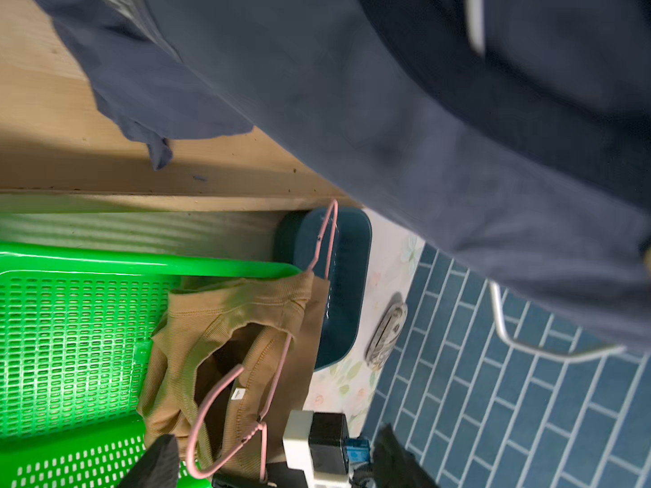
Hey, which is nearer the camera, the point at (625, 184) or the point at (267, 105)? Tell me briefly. The point at (625, 184), it seems.
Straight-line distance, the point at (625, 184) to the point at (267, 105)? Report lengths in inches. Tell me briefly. About 5.0 inches.
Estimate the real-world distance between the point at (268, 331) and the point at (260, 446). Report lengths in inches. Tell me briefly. Around 3.9 inches.
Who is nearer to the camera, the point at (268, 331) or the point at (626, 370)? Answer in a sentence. The nearer one is the point at (268, 331).
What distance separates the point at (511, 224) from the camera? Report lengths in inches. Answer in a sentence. I'd estimate 4.4 inches.
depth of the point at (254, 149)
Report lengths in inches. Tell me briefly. About 15.4 inches from the camera.
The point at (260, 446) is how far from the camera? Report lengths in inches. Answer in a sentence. It's about 10.4 inches away.
